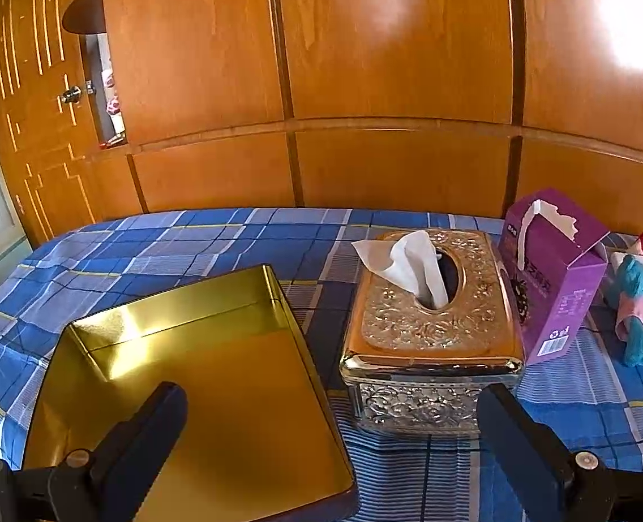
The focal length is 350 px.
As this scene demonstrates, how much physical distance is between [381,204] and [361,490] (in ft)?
1.615

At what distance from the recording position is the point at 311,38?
482mm

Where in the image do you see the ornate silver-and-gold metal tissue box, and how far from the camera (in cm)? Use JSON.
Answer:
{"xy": [429, 334], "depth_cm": 20.7}

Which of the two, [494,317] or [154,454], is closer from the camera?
[154,454]

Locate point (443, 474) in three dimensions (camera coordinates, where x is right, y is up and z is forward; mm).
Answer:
(90, -157, 211)

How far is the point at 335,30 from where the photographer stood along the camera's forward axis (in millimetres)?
467

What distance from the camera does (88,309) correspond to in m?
0.448

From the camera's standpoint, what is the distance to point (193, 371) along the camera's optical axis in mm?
332

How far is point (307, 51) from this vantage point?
49.5cm

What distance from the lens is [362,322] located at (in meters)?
0.231

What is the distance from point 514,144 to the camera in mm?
497

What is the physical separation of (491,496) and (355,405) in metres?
0.126

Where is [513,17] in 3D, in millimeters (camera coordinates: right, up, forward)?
(293, 387, 381)

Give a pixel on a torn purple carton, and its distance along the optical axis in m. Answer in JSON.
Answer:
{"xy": [555, 277], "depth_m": 0.239}

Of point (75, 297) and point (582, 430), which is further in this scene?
point (75, 297)

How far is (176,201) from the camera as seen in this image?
72.0cm

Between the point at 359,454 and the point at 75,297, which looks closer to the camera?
the point at 359,454

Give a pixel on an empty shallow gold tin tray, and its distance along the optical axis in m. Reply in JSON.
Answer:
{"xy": [232, 396], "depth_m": 0.301}

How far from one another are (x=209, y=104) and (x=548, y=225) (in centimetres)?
58.4

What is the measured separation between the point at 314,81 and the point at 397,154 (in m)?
0.187
